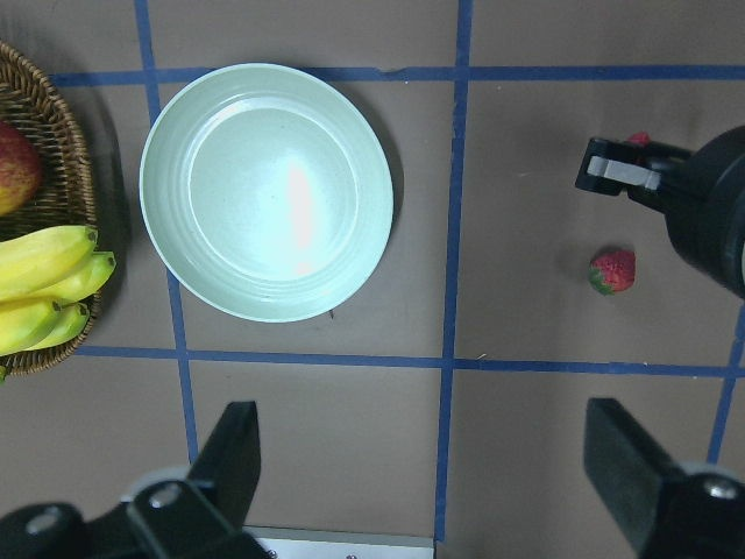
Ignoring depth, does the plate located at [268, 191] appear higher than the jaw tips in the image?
Yes.
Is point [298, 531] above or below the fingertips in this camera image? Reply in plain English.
Point [298, 531] appears below the fingertips in the camera image.
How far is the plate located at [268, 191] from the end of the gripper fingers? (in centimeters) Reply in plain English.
The straight-line distance between the gripper tips and the plate located at [268, 191] is 30.9 cm.
